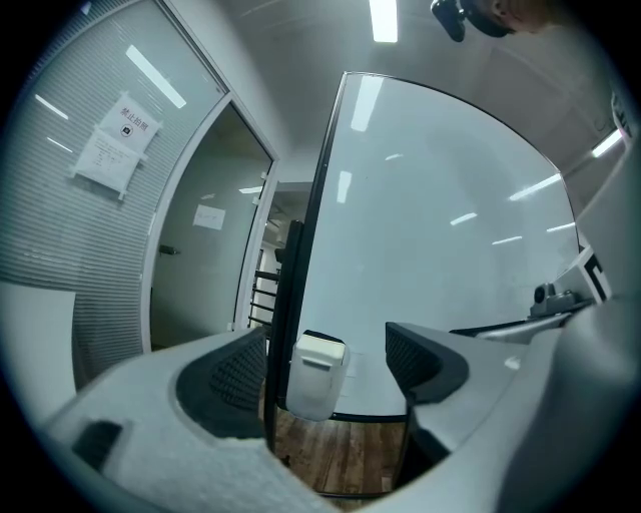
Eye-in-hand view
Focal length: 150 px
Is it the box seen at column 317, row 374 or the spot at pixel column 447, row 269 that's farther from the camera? It's the spot at pixel column 447, row 269.
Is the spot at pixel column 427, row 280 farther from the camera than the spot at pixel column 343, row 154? No
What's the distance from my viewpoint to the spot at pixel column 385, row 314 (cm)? 21.1 cm.
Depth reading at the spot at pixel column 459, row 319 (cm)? Around 19.5 cm.
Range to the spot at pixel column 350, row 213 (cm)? 23.7 cm from the camera.
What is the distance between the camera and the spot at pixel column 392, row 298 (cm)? 21.4 cm, roughly.
